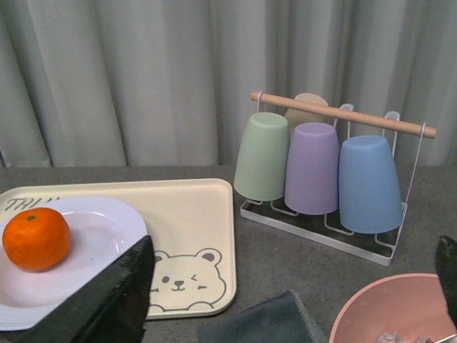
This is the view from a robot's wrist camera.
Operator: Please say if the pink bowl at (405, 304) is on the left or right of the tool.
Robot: right
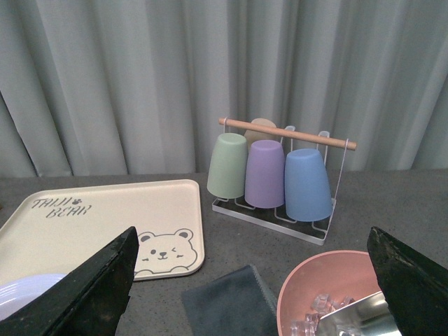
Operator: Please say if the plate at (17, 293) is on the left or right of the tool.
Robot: left
